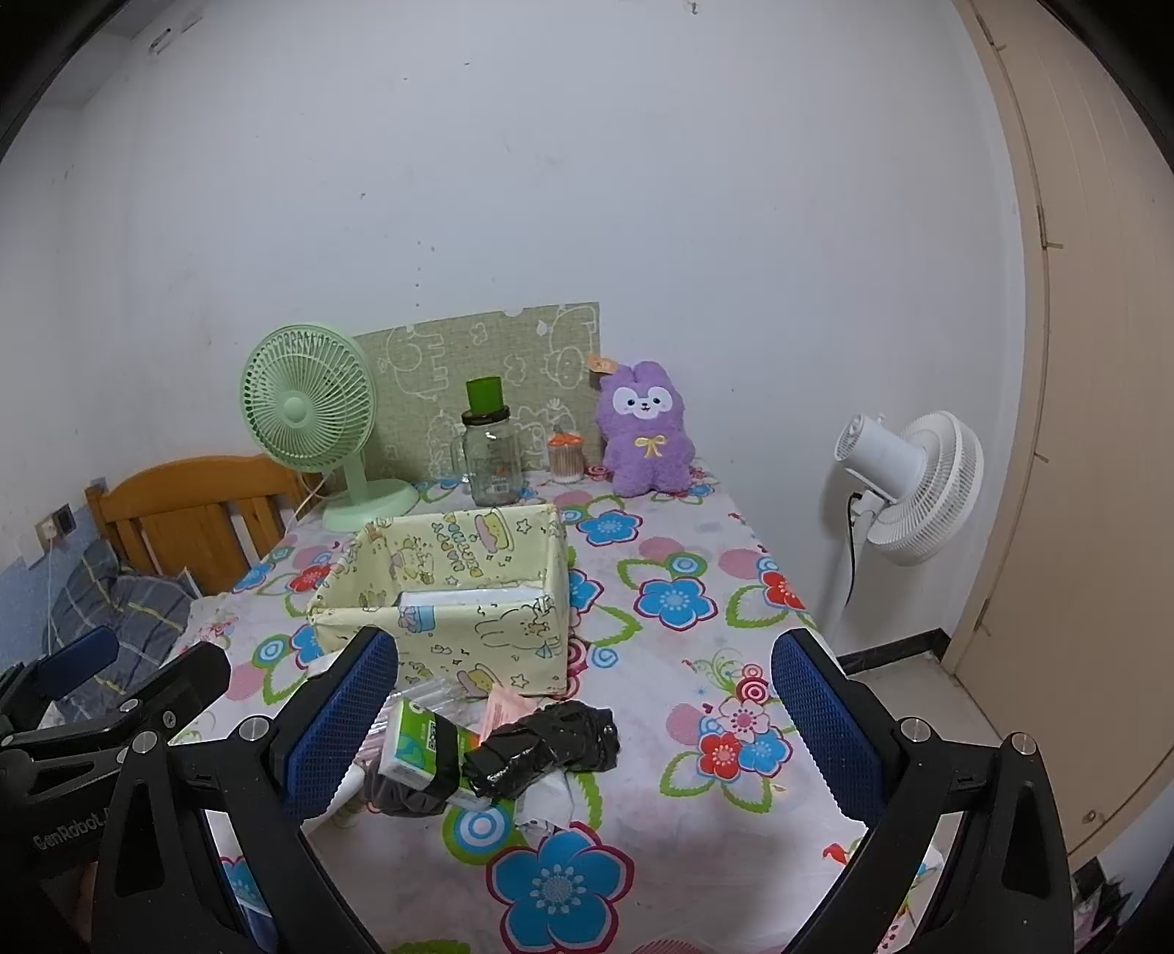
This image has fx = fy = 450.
Prompt: Give me the depth of the white floor fan. Reply in plain English.
Response: Looks like 59.8 cm.

Prompt: From this vantage point, how far off is the purple plush? Reply in plain English.
Response: 65.9 cm, roughly.

Prompt: Does the purple plush stretch wider than 8 cm?
Response: Yes

